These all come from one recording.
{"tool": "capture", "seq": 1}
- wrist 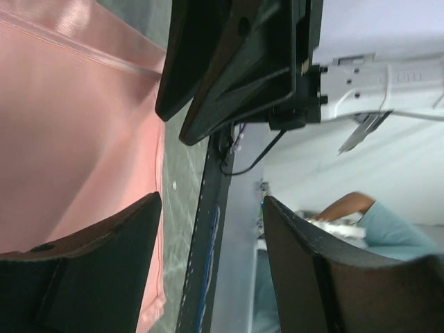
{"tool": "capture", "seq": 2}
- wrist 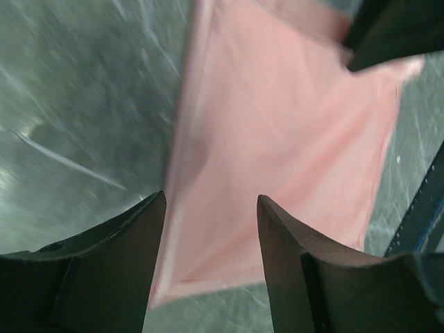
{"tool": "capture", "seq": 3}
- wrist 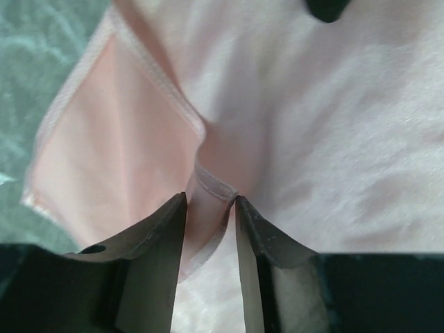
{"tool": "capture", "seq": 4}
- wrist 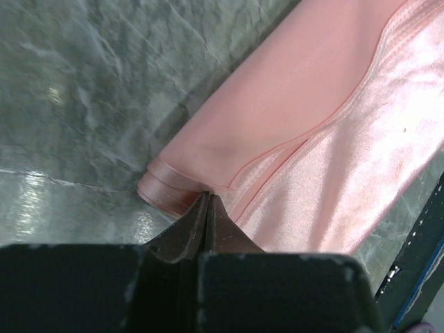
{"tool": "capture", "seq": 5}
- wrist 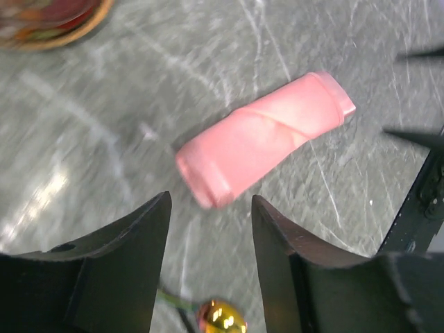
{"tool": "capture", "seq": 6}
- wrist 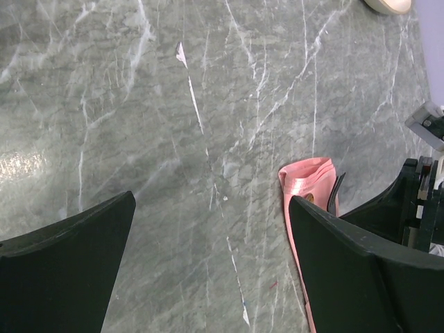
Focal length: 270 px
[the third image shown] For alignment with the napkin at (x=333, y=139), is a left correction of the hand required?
no
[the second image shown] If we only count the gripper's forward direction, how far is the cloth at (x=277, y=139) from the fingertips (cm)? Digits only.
8.3
